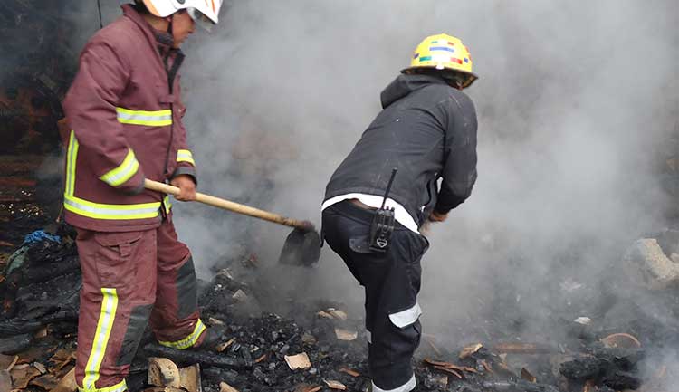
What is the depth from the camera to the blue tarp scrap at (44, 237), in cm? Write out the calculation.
Edge pixels: (23, 241), (61, 239)
True span across the view ~ 33.0 cm
Apparent span = sqrt((61 - 23)**2 + (241 - 239)**2) = 38 px
Focal length ~ 530 px
Distance = focal length * true span / apparent span = 530 * 33.0 / 38 = 460.3 cm
